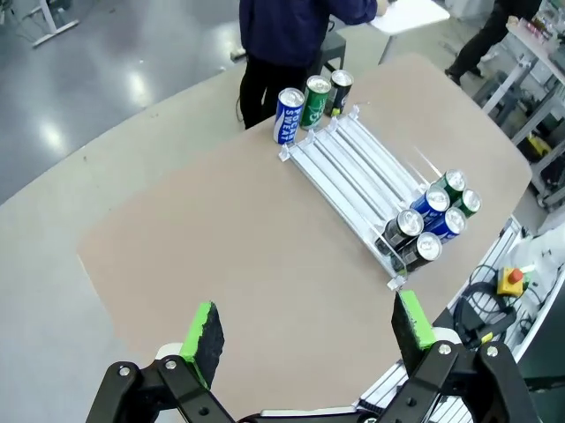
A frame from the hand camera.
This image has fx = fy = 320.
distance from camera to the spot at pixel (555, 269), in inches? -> Around 27.0 inches
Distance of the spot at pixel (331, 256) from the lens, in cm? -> Around 62.8 centimetres
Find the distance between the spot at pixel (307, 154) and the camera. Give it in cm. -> Around 70.8 centimetres
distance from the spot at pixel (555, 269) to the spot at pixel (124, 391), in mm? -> Around 1053 millimetres
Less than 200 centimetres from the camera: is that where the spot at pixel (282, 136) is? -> Yep
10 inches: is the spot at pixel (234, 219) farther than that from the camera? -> Yep
